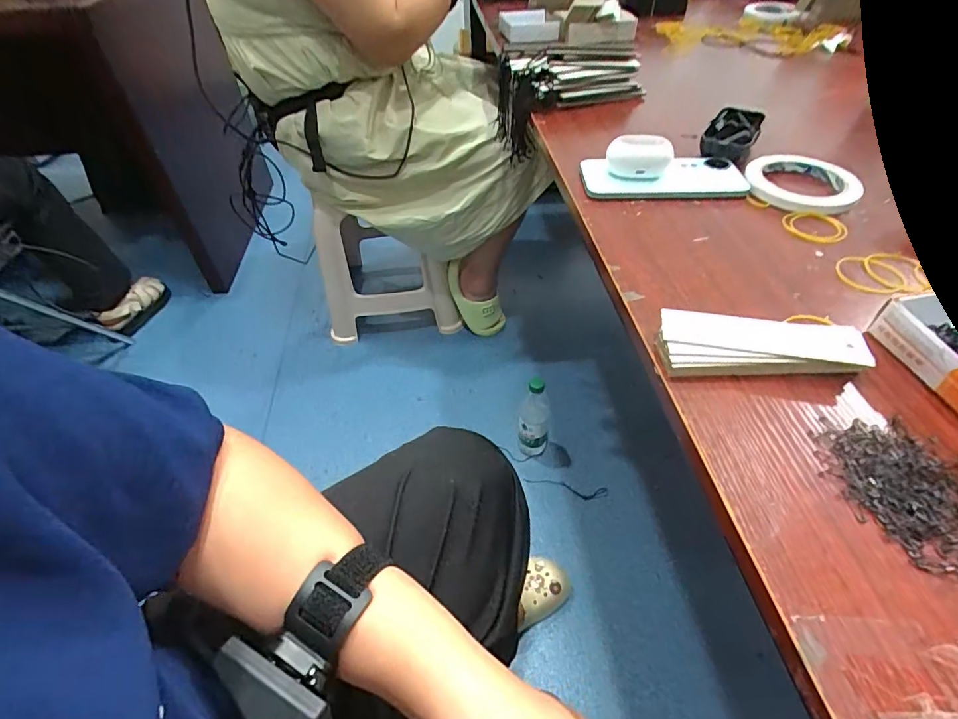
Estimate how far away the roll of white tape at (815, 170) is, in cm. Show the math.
Endpoints: (745, 179), (864, 190)
Real span ≈ 12.1 cm
Span in pixels = sqrt((864 - 745)^2 + (190 - 179)^2) = 120 px
Focal length ≈ 470 px
Depth = focal length * real span / span in pixels = 470 * 12.1 / 120 = 47.4 cm
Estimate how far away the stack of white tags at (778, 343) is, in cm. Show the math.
Endpoints: (656, 341), (875, 362)
Real span ≈ 14.9 cm
Span in pixels = sqrt((875 - 656)^2 + (362 - 341)^2) = 220 px
Depth = focal length * real span / span in pixels = 470 * 14.9 / 220 = 31.8 cm
